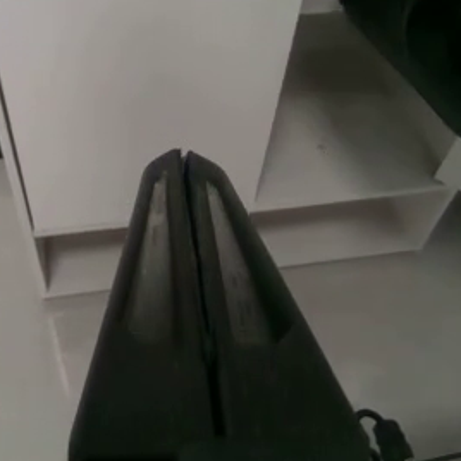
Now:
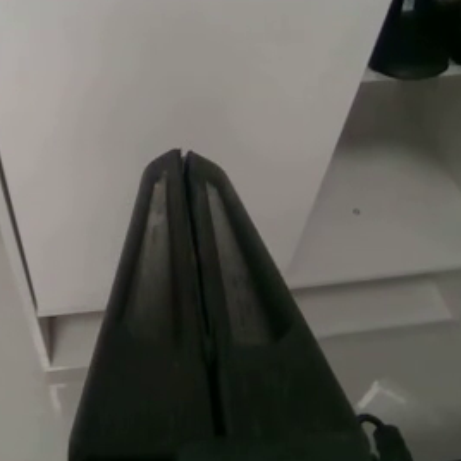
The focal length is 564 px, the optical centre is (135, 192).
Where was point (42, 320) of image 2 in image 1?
[39, 242]
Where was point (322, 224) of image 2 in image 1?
[289, 156]
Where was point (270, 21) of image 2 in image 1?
out of view
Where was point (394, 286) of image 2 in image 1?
[359, 219]
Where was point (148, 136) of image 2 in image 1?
[127, 50]
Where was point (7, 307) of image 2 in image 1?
[9, 245]
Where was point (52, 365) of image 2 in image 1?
[49, 291]
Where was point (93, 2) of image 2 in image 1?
out of view
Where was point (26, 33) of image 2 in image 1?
out of view
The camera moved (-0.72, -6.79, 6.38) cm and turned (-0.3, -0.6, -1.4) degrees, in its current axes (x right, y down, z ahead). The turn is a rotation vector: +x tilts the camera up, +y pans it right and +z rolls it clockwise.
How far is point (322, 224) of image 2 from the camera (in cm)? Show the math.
In image 1: (289, 156)
Lens distortion: small
Without the rotation = (289, 156) rotated by (0.3, 0.6, 1.4) degrees = (296, 157)
Disparity in y = 157 − 224 = -67 px
Pixels from centre = 157 − 192 = -35 px
Depth = (focal length × move down − pixels from centre × move ahead) ÷ disparity = (564 × (-6.79) − (-35) × 6.38) ÷ (-67) = (-3829.56 − (-223.3)) ÷ (-67) = -3606.26 ÷ (-67) = 53.8 cm
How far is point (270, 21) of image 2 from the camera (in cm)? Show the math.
In image 1: out of view, so can't triangulate
Depth ≈ 27.9 cm
